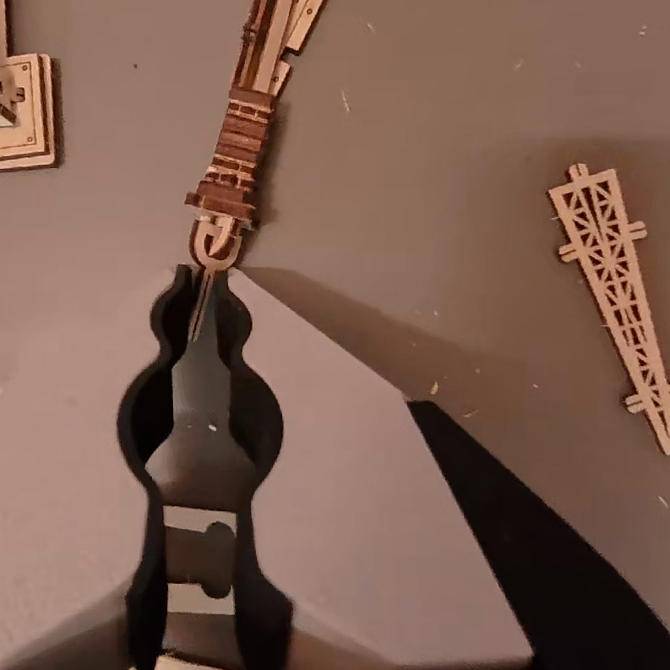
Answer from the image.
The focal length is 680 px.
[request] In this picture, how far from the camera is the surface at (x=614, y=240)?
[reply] It's about 153 mm away.
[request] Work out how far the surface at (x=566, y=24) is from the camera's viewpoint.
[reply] Roughly 155 mm.
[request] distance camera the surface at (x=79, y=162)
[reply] It's about 150 mm away.
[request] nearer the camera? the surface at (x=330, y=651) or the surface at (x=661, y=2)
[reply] The surface at (x=330, y=651), I think.
